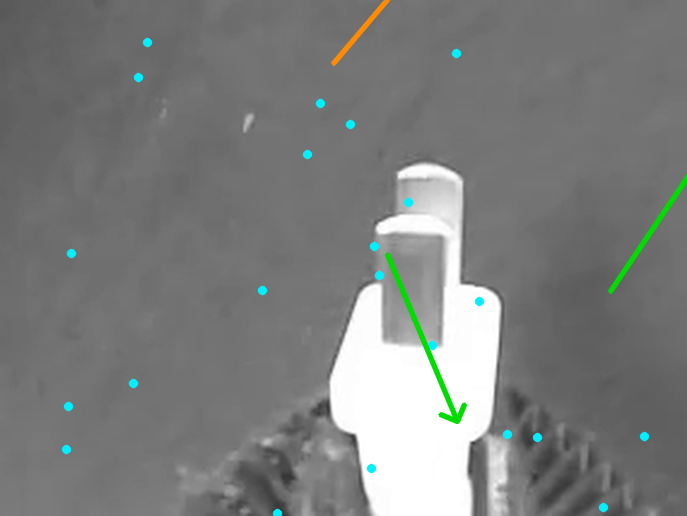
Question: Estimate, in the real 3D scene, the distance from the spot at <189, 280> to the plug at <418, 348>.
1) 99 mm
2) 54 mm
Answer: 2

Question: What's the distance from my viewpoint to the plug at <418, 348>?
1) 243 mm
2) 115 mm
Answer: 2

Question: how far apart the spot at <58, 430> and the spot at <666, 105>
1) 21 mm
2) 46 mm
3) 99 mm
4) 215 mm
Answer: 3

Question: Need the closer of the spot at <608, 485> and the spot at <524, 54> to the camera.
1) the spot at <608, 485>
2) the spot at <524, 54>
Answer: 1

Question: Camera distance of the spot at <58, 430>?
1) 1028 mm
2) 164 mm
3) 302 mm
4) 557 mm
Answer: 2

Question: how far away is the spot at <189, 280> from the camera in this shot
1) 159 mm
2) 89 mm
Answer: 1

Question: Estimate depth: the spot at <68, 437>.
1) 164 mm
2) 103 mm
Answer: 1

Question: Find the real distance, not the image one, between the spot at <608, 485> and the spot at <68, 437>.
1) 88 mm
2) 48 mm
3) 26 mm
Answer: 1

